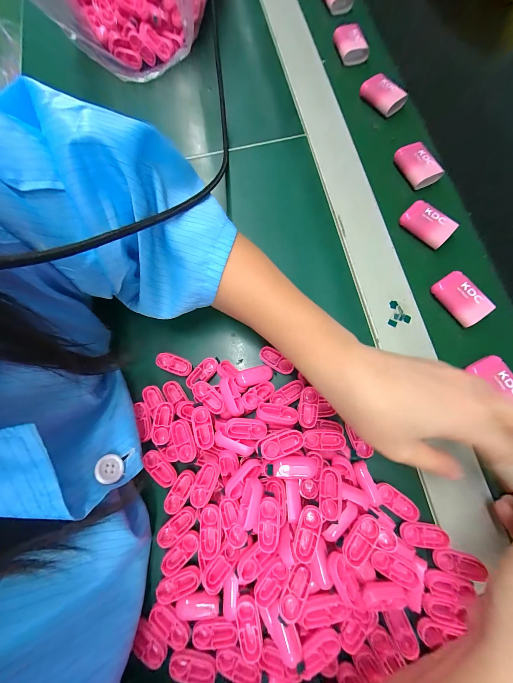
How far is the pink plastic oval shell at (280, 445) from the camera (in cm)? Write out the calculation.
Edges: (259, 450), (302, 435)
Real size ≈ 3.6 cm
Size in pixels = √((302 − 259)² + (450 − 435)²) = 46 px
Focal length ≈ 250 px
Distance from the camera = focal length × real size ÷ size in pixels = 250 × 3.6 ÷ 46 = 19.6 cm
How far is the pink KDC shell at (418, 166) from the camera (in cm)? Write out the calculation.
Edges: (403, 146), (432, 184)
Real size ≈ 5.4 cm
Size in pixels = √((432 − 403)² + (184 − 146)²) = 48 px
Distance from the camera = focal length × real size ÷ size in pixels = 250 × 5.4 ÷ 48 = 28.1 cm
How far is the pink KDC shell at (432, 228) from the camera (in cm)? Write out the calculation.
Edges: (406, 209), (448, 239)
Real size ≈ 5.5 cm
Size in pixels = √((448 − 406)² + (239 − 209)²) = 52 px
Distance from the camera = focal length × real size ÷ size in pixels = 250 × 5.5 ÷ 52 = 26.4 cm
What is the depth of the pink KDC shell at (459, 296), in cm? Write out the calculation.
Edges: (443, 277), (482, 319)
Real size ≈ 5.7 cm
Size in pixels = √((482 − 443)² + (319 − 277)²) = 57 px
Distance from the camera = focal length × real size ÷ size in pixels = 250 × 5.7 ÷ 57 = 25.0 cm
